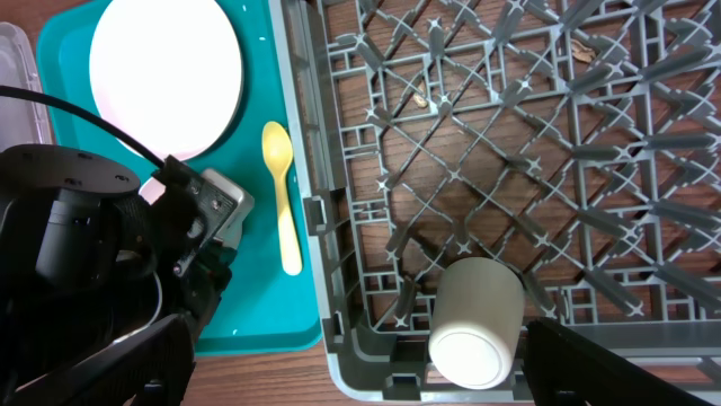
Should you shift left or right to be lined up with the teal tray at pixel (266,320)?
Left

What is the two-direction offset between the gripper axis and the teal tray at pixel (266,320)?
4.1 inches to the left and 8.8 inches down

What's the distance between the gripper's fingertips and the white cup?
7.1 inches

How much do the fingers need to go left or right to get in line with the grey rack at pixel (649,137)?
9.1 inches to the right

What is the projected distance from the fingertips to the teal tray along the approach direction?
9.7 inches

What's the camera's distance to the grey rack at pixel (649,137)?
11.4 inches

